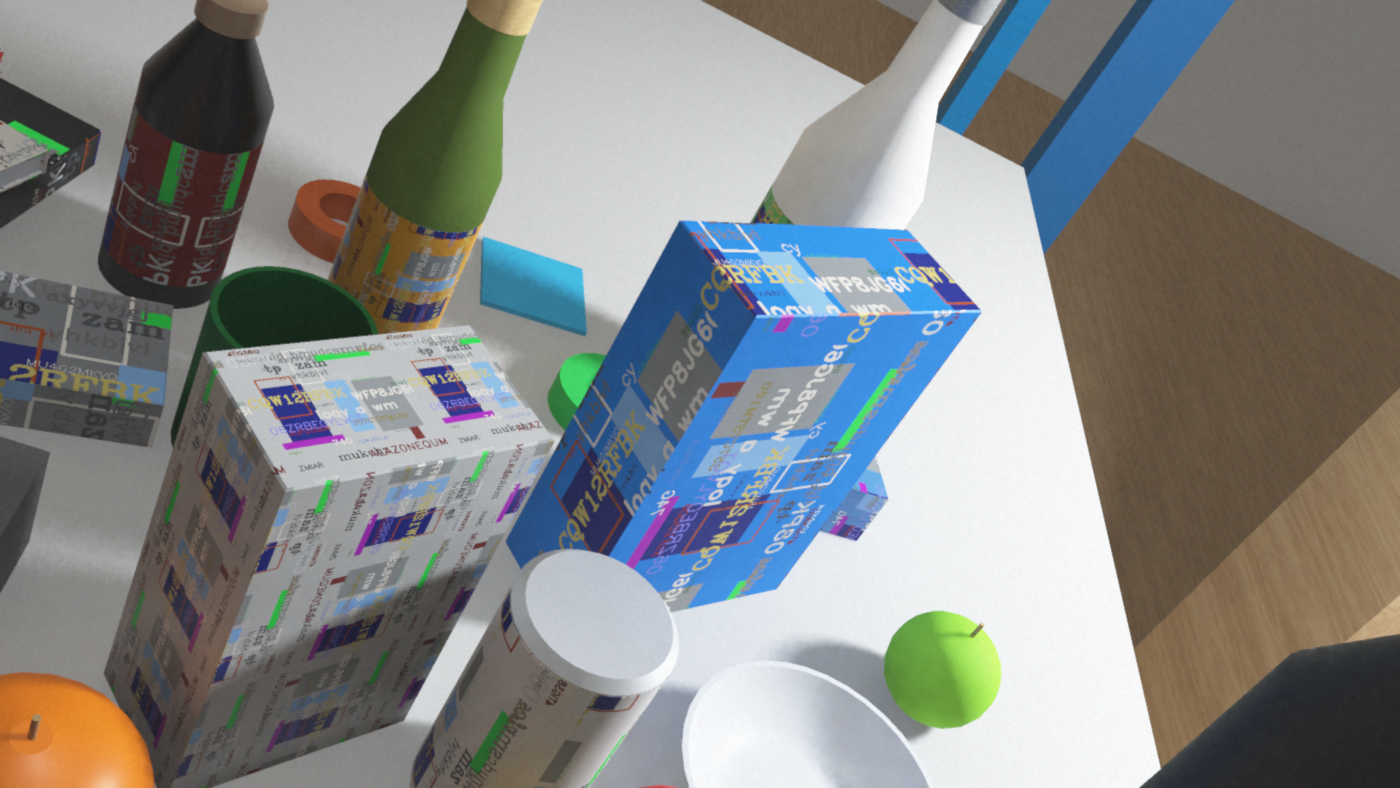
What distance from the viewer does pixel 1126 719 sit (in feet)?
2.54

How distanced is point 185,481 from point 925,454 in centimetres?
56.4

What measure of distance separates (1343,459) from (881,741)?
1.45 m

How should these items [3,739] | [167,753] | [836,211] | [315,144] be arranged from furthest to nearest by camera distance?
[315,144]
[836,211]
[167,753]
[3,739]

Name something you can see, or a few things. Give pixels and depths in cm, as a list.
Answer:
- box (315, 545): 41.4 cm
- can (553, 678): 45.1 cm

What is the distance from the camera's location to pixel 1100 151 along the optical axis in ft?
8.91

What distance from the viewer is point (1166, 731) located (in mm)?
1942

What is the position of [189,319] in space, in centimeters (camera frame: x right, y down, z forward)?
(-26.1, -3.8, 66.9)

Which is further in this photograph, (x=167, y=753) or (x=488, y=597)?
(x=488, y=597)

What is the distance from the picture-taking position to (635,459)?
1.874ft

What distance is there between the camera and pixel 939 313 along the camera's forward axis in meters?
0.59

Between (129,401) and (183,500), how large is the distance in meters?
0.17

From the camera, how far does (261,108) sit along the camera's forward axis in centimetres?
62.1

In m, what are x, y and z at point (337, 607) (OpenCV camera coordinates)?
(-0.124, 0.073, 0.450)

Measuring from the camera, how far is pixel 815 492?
0.65 meters

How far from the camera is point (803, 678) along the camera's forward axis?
2.097ft

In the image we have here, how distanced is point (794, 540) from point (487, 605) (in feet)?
0.54

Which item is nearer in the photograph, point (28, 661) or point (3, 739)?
point (3, 739)
